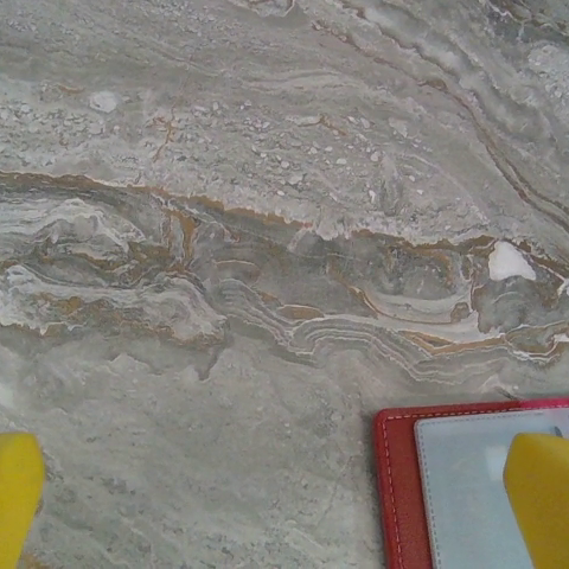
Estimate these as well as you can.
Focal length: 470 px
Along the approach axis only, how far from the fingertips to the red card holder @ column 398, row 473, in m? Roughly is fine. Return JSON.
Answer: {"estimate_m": 0.04}
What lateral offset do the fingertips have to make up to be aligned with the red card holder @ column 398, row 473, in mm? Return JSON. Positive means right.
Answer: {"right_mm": 43}
